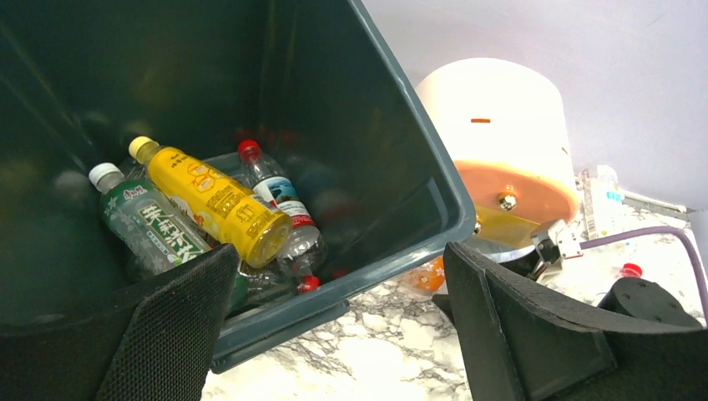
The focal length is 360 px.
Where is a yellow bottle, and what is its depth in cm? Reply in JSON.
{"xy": [240, 219], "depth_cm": 36.4}
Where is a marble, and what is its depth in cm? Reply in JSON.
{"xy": [381, 354], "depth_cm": 51.3}
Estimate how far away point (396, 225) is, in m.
0.29
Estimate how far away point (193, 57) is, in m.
0.39
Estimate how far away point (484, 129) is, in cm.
40.1
